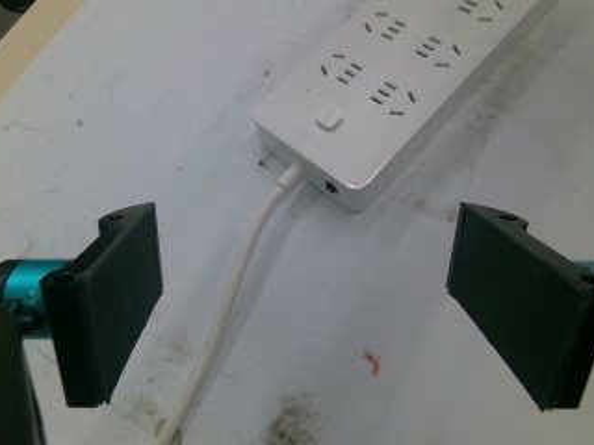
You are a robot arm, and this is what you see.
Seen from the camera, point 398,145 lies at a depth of 22.3 cm.
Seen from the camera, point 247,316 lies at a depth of 22.5 cm.
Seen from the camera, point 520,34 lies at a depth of 26.4 cm.
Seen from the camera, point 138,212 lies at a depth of 9.6 cm.
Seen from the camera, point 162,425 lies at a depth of 20.7 cm.
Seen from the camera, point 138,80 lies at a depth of 31.1 cm.
